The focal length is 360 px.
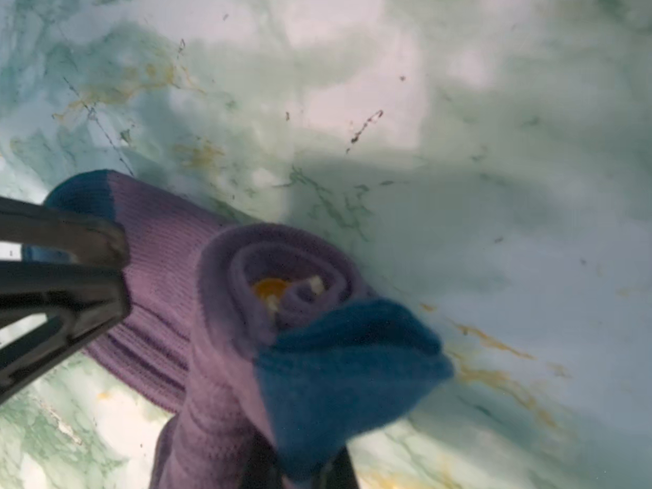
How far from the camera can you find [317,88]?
0.107 m

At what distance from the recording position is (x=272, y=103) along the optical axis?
112 millimetres

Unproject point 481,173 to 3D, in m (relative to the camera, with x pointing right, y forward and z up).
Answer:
(0.040, 0.097, 0.018)

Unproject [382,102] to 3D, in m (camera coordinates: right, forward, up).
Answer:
(0.016, 0.102, 0.039)

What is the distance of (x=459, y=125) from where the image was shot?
0.318ft

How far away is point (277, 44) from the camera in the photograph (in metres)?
0.108

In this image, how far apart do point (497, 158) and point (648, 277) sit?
41 millimetres

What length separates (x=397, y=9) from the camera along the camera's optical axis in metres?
0.096

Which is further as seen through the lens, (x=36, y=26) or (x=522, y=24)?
(x=36, y=26)

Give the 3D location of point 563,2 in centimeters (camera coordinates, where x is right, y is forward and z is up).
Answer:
(5.5, 8.5, 5.4)

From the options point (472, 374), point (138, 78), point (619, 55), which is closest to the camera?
point (619, 55)

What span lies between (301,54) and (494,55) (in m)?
0.053

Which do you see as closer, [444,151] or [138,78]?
[444,151]

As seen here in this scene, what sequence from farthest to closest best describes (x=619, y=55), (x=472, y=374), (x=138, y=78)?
1. (x=138, y=78)
2. (x=472, y=374)
3. (x=619, y=55)

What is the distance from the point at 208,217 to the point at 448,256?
0.078 m

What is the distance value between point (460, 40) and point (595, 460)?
0.349 feet

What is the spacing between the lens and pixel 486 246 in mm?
101

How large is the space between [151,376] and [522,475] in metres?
0.120

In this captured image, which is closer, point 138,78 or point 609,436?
point 609,436

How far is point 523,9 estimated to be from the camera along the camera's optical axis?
88 millimetres

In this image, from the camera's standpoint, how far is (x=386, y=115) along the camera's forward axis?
0.335ft

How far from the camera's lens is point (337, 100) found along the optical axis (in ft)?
0.347
